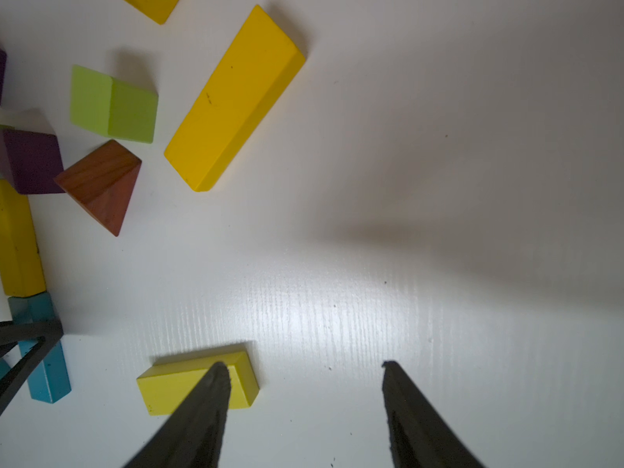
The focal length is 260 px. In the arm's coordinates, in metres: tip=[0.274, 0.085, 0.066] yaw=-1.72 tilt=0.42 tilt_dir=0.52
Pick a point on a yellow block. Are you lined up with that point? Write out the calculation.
Yellow block: pixel (263, 61)
Where the gripper would land: (331, 307)
Error right in the image ≈ -0.033 m
Error up in the image ≈ 0.121 m
Image right, in the arm's axes = (cos(yaw), sin(yaw)) = (cos(-1.72), sin(-1.72)) = (-0.149, -0.989)
Image up, in the arm's axes = (-sin(yaw), cos(yaw)) = (0.989, -0.149)
Move = error right × image right + error up × image up = -0.033 × (-0.149, -0.989) + 0.121 × (0.989, -0.149) = (0.125, 0.015) m
Target = tip + move = (0.274, 0.085) + (0.125, 0.015) = (0.399, 0.100) m
Distance to move = √(0.125² + 0.015²) = 0.126 m
Lined up (within 0.02 m)? 0.126 ≥ 0.02, so no
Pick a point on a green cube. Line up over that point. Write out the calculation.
Green cube: pixel (112, 108)
Where the gripper would land: (331, 307)
Error right in the image ≈ -0.118 m
Error up in the image ≈ 0.104 m
Image right, in the arm's axes = (cos(yaw), sin(yaw)) = (cos(-1.72), sin(-1.72)) = (-0.149, -0.989)
Image up, in the arm's axes = (-sin(yaw), cos(yaw)) = (0.989, -0.149)
Move = error right × image right + error up × image up = -0.118 × (-0.149, -0.989) + 0.104 × (0.989, -0.149) = (0.120, 0.101) m
Target = tip + move = (0.274, 0.085) + (0.120, 0.101) = (0.394, 0.186) m
Distance to move = √(0.120² + 0.101²) = 0.157 m
Lined up already (within 0.02 m)? 0.157 ≥ 0.02, so no
